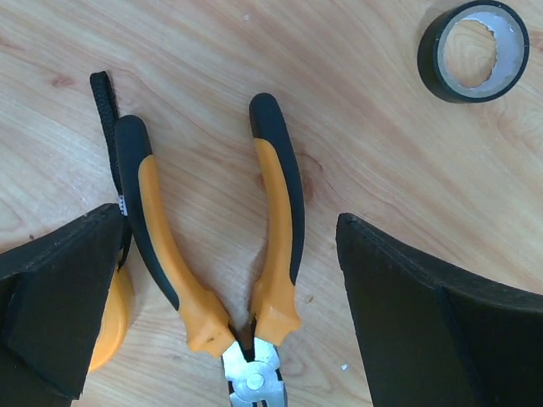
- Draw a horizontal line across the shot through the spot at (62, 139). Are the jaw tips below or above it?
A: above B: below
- B
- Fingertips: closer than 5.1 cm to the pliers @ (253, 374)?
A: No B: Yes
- A
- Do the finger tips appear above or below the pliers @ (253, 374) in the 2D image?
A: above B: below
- A
